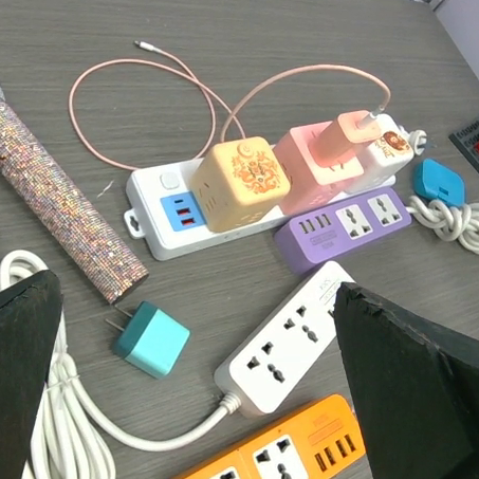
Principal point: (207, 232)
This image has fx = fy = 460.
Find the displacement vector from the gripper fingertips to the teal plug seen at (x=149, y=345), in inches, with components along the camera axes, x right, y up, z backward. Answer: (-1.5, -2.5, -7.2)
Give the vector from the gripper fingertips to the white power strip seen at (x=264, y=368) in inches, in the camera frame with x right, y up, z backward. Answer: (1.9, -3.4, -8.0)
